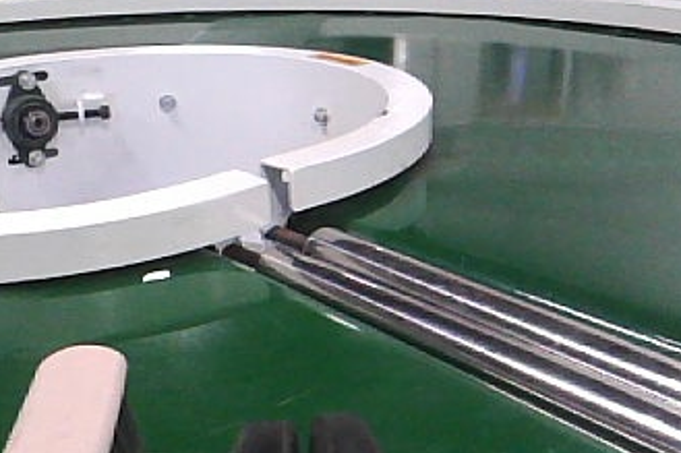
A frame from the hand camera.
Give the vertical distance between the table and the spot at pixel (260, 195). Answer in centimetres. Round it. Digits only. 3
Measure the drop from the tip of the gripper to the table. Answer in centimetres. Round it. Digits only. 18
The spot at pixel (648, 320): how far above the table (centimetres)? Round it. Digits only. 0
